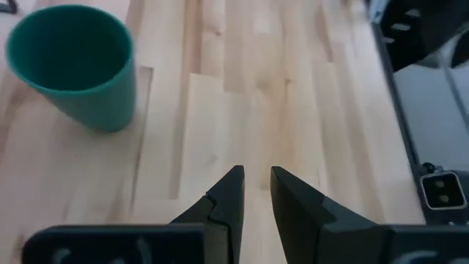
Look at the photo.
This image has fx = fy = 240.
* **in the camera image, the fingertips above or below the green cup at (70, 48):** Below.
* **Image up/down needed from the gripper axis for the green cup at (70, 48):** Up.
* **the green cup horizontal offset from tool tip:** Left: 6 inches.
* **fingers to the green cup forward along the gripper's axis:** 5 inches.
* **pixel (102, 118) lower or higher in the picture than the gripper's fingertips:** Higher.
